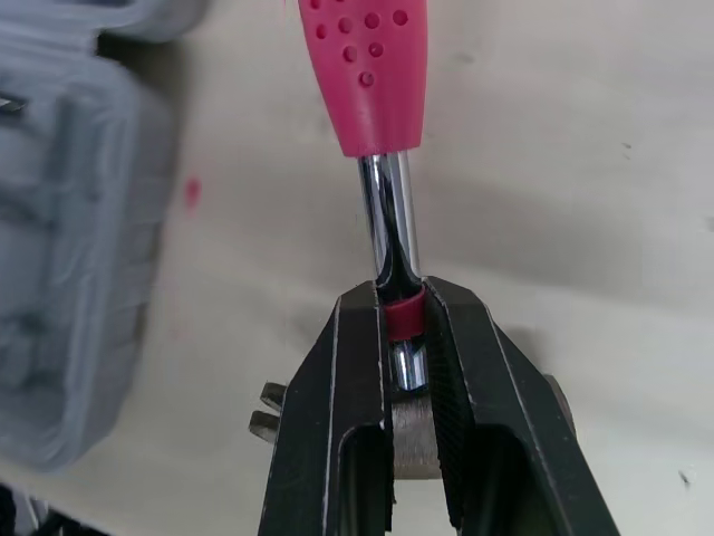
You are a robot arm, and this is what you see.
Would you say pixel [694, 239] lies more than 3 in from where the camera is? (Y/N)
Y
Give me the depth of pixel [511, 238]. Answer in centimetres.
Pixel [511, 238] sits about 11.3 cm away.
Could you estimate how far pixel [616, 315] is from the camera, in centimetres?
Its depth is about 10.9 cm.
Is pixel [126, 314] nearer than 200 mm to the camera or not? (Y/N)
Y
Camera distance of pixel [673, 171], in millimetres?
Around 103 mm.
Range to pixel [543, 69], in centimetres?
Looks like 10.7 cm.
